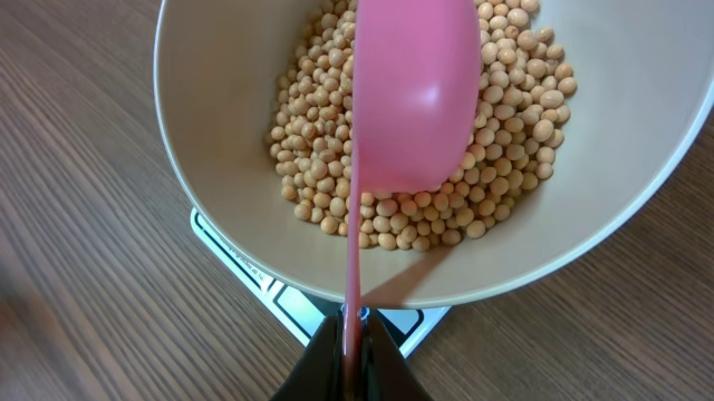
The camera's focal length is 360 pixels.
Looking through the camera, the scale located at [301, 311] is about 199 mm away.
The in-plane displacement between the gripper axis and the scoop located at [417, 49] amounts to 16 mm to the right and 68 mm up.
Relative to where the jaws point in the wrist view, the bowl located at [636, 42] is 69 mm up.
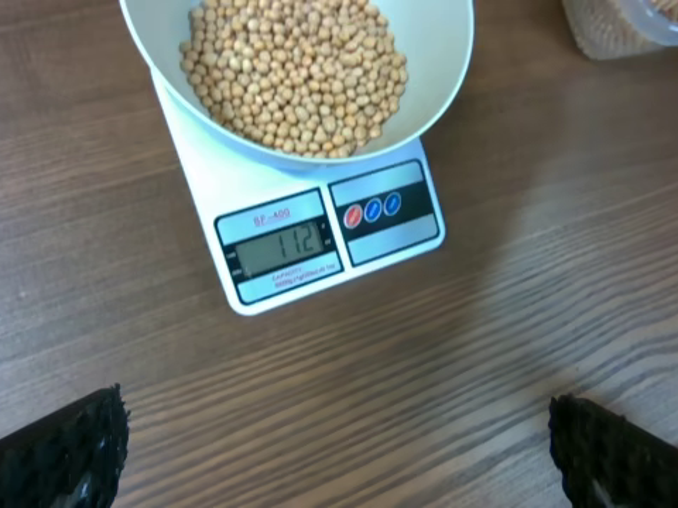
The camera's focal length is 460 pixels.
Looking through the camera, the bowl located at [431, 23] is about 258 mm away.
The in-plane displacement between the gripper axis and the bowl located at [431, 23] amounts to 46 mm to the right and 76 mm up.
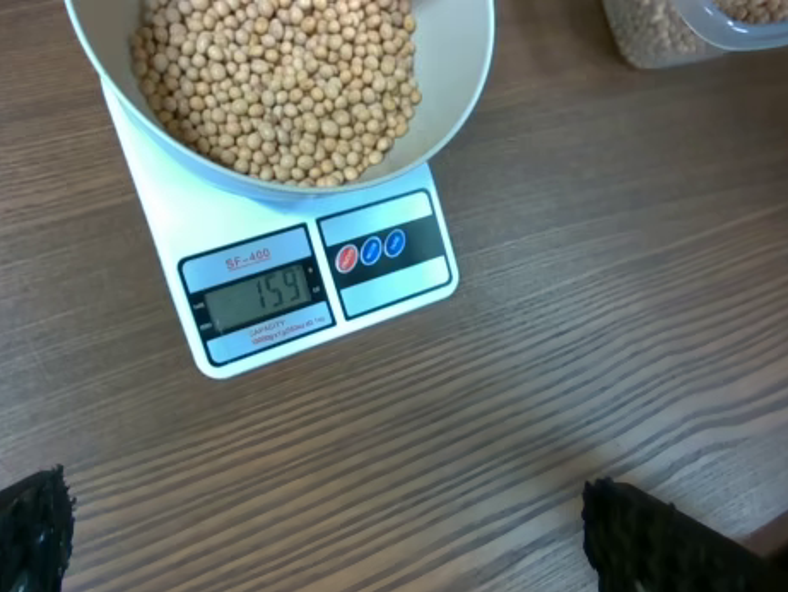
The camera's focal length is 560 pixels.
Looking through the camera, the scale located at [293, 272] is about 286 mm away.
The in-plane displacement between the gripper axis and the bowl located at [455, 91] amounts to 49 mm to the right and 51 mm up.
